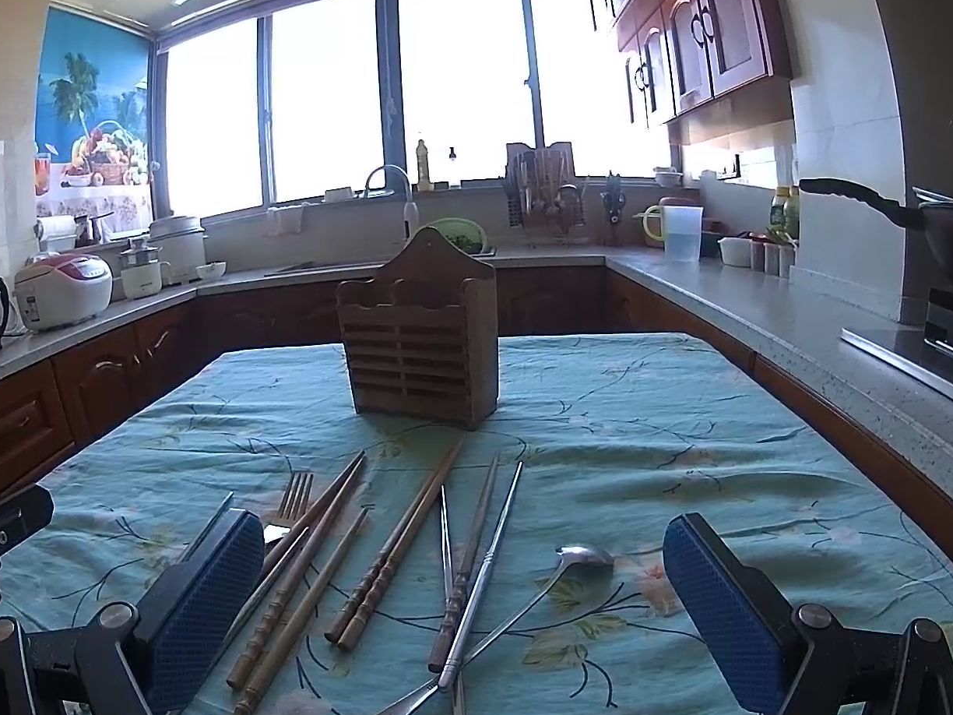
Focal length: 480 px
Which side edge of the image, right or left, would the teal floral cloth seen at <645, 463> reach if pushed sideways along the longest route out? Left
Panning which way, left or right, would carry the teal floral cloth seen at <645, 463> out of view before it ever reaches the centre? Left
